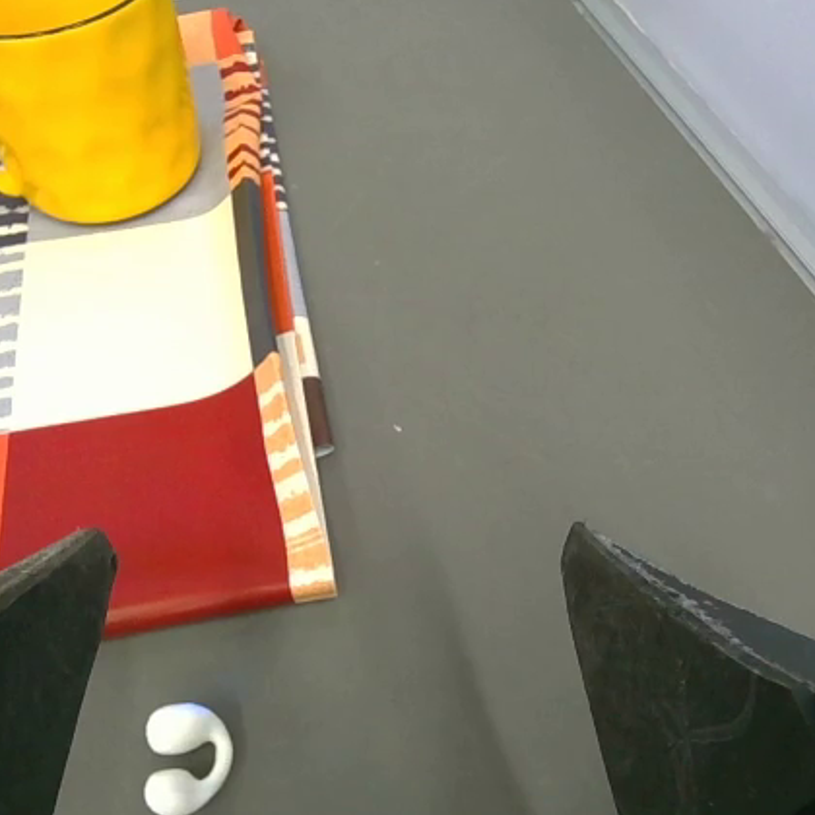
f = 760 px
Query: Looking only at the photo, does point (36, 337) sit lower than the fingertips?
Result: no
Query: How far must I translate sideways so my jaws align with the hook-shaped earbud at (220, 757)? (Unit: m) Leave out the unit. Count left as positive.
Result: 0.03
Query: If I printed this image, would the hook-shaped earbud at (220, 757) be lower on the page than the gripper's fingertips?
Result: yes
